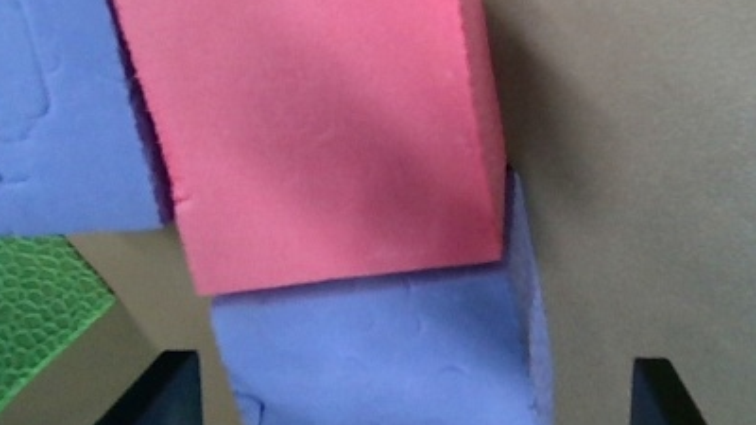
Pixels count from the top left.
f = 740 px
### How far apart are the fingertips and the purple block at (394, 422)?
2.1 centimetres.

